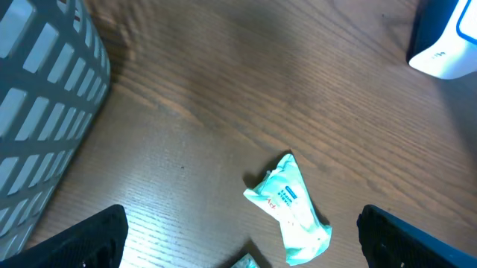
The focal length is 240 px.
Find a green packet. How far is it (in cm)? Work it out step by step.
Pixel: (280, 196)
Edges: (267, 173), (319, 254)
Size in the image = √((319 − 267)² + (254 − 173)²) = 96 px
Physical size ≈ 11.2 cm
Depth = focal length × physical size / size in the image = 240 × 11.2 / 96 = 28.0 cm
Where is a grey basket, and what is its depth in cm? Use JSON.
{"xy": [54, 56], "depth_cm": 12.8}
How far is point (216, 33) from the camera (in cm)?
30.9
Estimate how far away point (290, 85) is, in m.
0.326
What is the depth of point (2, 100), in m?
0.106
